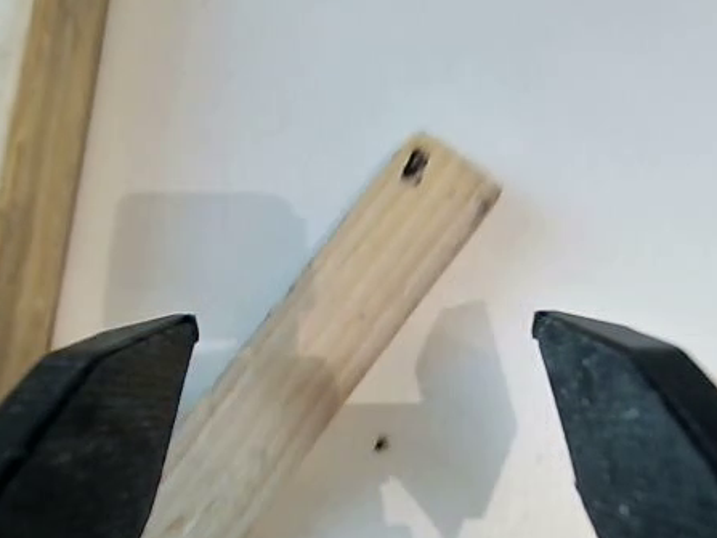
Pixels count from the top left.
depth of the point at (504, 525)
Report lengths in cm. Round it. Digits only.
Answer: 12
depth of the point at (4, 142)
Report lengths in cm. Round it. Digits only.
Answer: 13
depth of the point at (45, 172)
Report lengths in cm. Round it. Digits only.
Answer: 14
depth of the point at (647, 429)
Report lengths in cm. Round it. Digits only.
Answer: 6
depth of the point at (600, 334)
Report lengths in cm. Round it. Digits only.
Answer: 8
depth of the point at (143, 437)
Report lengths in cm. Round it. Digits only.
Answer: 8
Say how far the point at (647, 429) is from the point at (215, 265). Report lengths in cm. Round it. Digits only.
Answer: 11
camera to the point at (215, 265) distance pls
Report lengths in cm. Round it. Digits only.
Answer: 14
